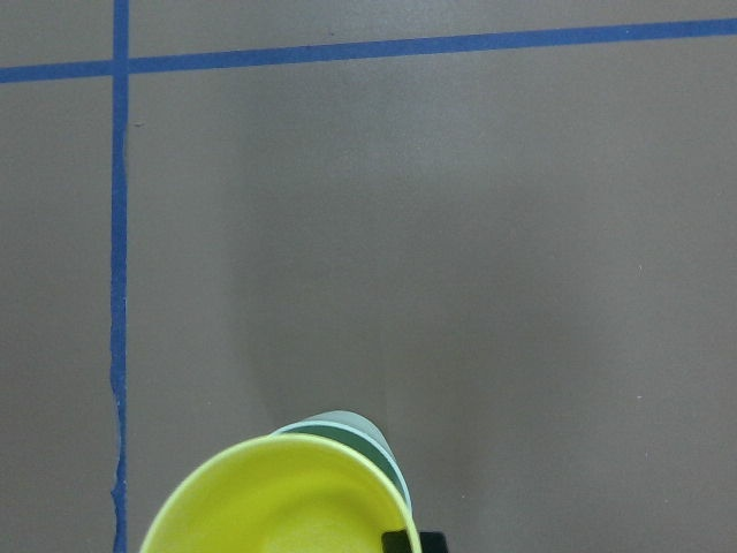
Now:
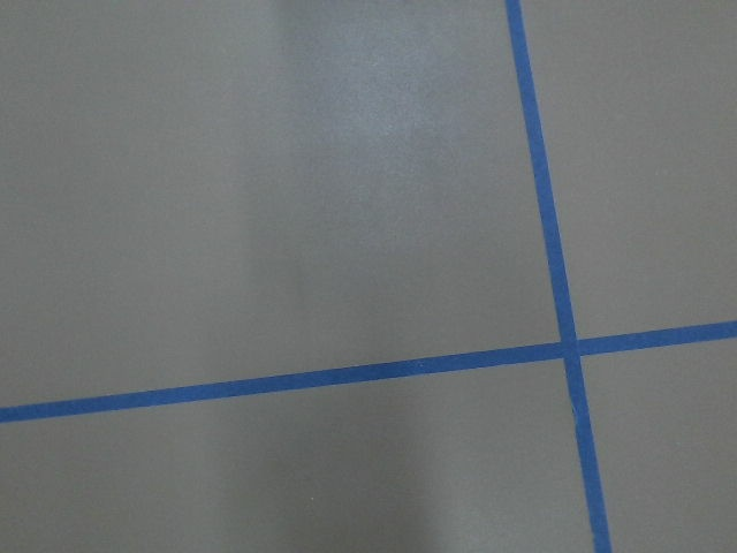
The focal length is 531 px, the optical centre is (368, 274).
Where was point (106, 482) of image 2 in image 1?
[280, 135]
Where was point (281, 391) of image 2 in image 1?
[473, 52]
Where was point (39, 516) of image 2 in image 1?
[205, 167]
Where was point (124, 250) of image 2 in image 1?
out of view
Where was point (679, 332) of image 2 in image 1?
out of view
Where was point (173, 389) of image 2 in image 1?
[355, 46]
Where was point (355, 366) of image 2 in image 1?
[554, 32]
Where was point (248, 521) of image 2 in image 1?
[433, 178]
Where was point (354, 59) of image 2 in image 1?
out of view
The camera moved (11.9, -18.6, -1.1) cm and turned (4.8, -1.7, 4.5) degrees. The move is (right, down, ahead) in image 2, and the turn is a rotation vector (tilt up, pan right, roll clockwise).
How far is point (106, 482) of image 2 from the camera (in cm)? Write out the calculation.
Match in image 1: (280, 135)
Lens distortion: small
Without the rotation = (280, 135) rotated by (-4.8, 1.7, -4.5) degrees = (289, 189)
Disparity in y = 189 - 482 = -293 px
Pixels from centre = 189 - 274 = -85 px
Depth = (focal length * move down - pixels from centre * move ahead) / disparity = (531 * (-18.6) - (-85) * (-1.1)) / (-293) = (-9876.6 - 93.5) / (-293) = -9970.1 / (-293) = 34.0 cm
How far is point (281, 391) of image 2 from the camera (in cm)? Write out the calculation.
Match in image 1: (473, 52)
Lens distortion: small
Without the rotation = (473, 52) rotated by (-4.8, 1.7, -4.5) degrees = (470, 94)
Disparity in y = 94 - 391 = -297 px
Pixels from centre = 94 - 274 = -180 px
Depth = (focal length * move down - pixels from centre * move ahead) / disparity = (531 * (-18.6) - (-180) * (-1.1)) / (-297) = (-9876.6 - 198) / (-297) = -10074.6 / (-297) = 33.9 cm
